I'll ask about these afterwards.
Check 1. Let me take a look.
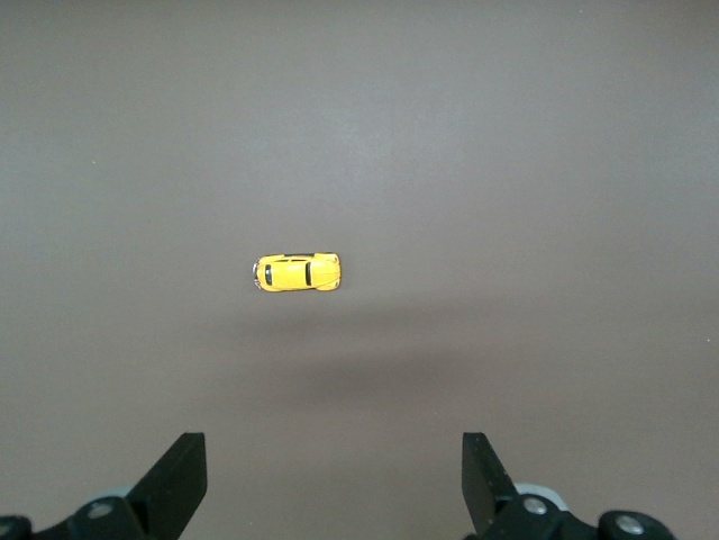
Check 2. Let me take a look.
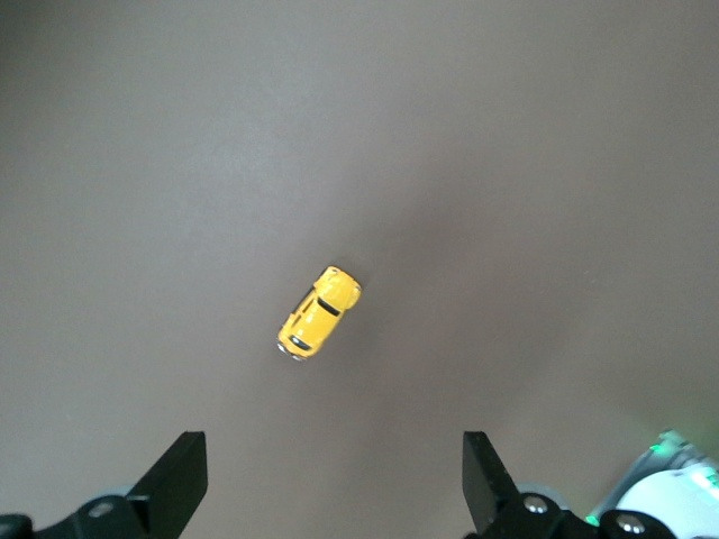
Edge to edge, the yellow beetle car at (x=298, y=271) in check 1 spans 4 centimeters.
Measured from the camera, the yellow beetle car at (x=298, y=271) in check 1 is 53 centimeters away.
